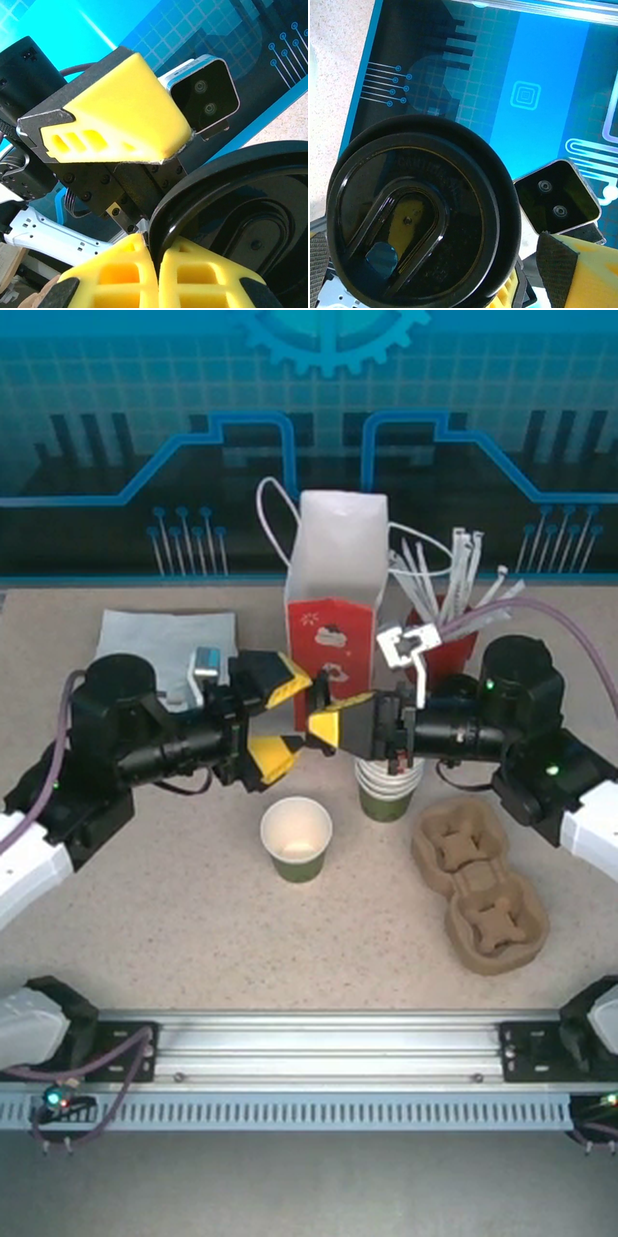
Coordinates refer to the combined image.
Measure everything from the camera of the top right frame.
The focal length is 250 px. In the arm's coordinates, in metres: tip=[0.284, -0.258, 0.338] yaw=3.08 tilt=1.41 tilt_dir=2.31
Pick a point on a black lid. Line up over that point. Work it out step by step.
Black lid: at (422, 218)
Going straight down, the gripper lands at: (432, 245)
Gap right in the picture ≈ 0.009 m (as if seen from straight overhead; perspective puts the point's pixel left of the landing spot)
Gap up in the picture ≈ -0.001 m
Picture right, in the arm's axes = (cos(yaw), sin(yaw)) = (cos(3.08), sin(3.08)) = (-0.998, 0.062)
Picture up, in the arm's axes = (-sin(yaw), cos(yaw)) = (-0.062, -0.998)
Move = gap right × picture right + gap up × picture up = 0.009 × (-0.998, 0.062) + (-0.001) × (-0.062, -0.998) = (-0.009, 0.002) m
Target = tip + move = (0.284, -0.258) + (-0.009, 0.002) = (0.275, -0.256) m
Length of the move = √((-0.009)² + 0.002²) = 0.009 m
Already lined up (within 0.02 m)? 0.009 < 0.02, so yes
